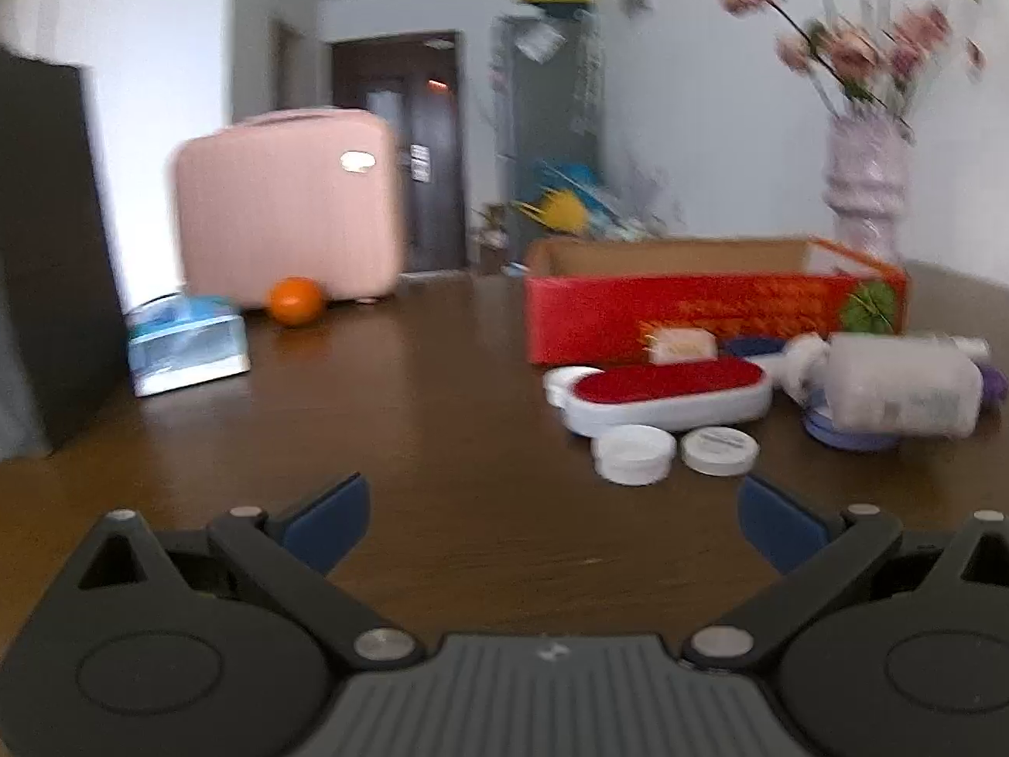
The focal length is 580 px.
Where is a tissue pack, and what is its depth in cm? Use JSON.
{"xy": [185, 345], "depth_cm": 41.9}
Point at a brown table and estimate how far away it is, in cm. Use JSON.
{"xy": [421, 453], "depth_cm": 31.9}
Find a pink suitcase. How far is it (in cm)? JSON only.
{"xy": [285, 206], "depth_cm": 62.3}
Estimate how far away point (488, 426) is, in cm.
35.1
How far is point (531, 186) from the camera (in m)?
3.191
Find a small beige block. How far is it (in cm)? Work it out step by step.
Pixel: (684, 347)
Edge pixels: (647, 345), (717, 345)
Span in the image = 717 - 647 = 70 px
Real span ≈ 5.0 cm
Depth = focal length × real span / span in the image = 580 × 5.0 / 70 = 41.4 cm
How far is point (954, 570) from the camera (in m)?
0.066
